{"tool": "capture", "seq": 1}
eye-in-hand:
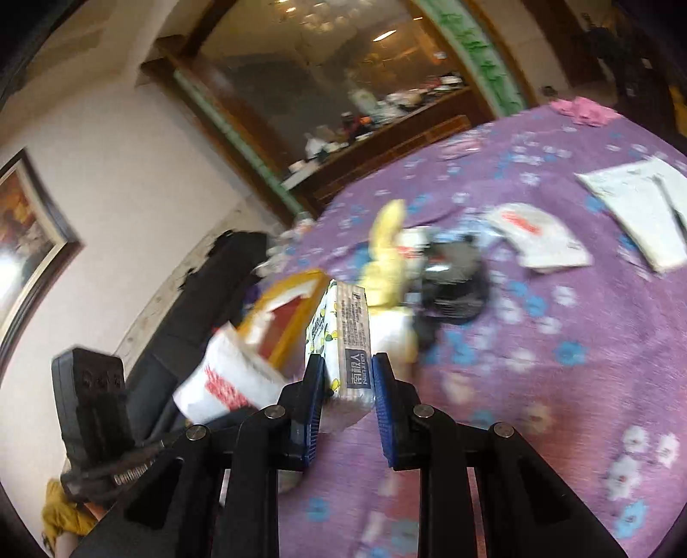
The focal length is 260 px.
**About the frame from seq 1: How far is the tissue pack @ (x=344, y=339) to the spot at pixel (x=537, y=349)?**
0.142 meters

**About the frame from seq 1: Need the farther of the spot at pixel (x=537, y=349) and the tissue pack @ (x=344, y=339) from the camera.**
the spot at pixel (x=537, y=349)

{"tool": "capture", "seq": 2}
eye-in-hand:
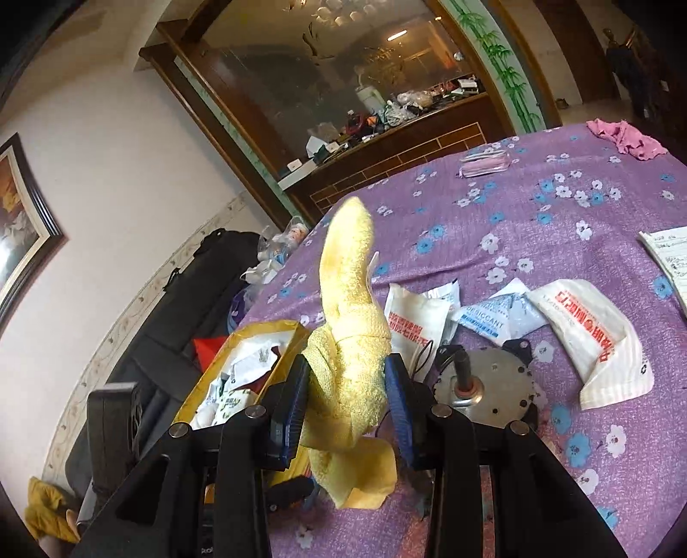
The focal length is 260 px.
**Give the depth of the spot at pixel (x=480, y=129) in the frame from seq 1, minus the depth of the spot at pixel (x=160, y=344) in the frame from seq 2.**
-0.498 meters

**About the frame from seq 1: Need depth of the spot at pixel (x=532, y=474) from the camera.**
0.047 meters

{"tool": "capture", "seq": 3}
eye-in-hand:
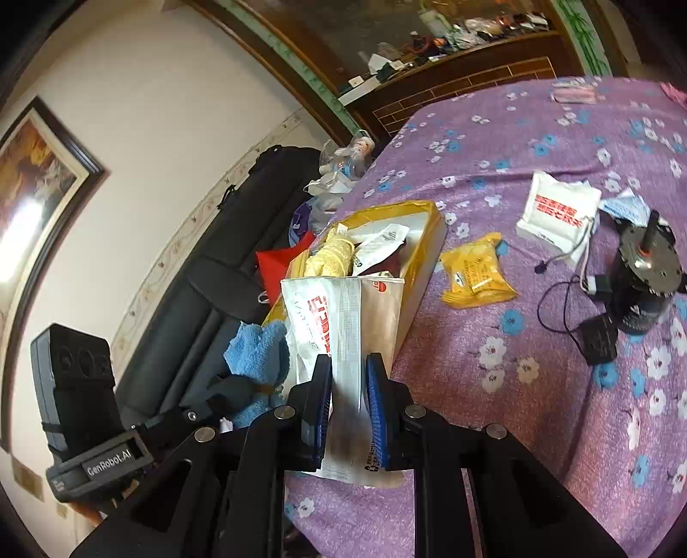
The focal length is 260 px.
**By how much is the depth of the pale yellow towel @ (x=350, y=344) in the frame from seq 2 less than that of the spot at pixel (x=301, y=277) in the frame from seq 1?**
0.305 meters

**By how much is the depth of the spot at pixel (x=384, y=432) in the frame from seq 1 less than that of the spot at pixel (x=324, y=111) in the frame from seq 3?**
1.299 meters

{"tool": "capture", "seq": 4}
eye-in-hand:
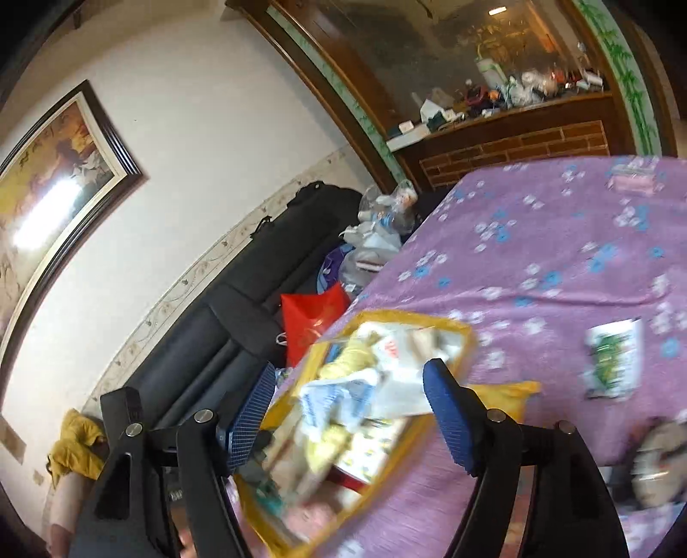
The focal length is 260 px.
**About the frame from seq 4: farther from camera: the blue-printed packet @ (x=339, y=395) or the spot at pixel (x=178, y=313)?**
the spot at pixel (x=178, y=313)

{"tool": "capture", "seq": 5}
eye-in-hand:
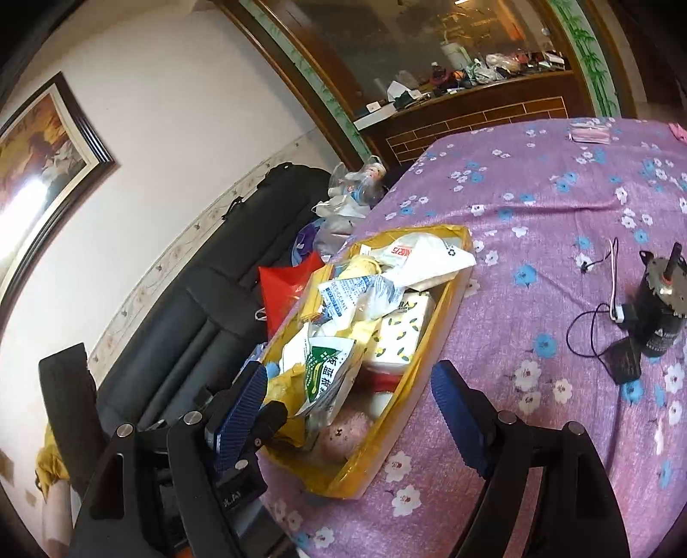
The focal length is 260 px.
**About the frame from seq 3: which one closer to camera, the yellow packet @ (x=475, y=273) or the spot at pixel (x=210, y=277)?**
the yellow packet @ (x=475, y=273)

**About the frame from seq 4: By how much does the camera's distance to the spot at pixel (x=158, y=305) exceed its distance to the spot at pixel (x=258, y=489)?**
0.845 meters

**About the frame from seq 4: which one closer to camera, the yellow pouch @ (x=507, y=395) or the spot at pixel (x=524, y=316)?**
the yellow pouch @ (x=507, y=395)

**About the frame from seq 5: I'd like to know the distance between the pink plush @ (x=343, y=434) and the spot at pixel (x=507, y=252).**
0.255 meters

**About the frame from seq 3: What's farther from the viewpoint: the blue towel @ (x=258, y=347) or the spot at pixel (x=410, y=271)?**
the spot at pixel (x=410, y=271)

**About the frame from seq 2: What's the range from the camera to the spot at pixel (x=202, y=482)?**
0.052 meters

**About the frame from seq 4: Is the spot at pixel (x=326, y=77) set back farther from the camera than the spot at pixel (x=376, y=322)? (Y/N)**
Y

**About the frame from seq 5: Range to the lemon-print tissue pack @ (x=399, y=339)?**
0.211 meters

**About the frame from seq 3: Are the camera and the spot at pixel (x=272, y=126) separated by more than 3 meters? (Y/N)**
N

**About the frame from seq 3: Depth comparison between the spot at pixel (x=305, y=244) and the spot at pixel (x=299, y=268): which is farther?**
the spot at pixel (x=305, y=244)

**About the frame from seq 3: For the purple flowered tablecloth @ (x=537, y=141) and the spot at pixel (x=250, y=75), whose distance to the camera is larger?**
the spot at pixel (x=250, y=75)

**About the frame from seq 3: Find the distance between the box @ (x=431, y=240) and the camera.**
0.263 meters

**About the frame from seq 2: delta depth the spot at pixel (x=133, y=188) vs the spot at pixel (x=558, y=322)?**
0.937 meters

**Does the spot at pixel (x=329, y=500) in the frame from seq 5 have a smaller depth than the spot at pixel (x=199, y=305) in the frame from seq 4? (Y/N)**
Y

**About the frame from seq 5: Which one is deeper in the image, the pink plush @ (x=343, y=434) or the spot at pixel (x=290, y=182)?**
the spot at pixel (x=290, y=182)

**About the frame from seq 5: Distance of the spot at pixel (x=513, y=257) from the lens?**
0.252 meters

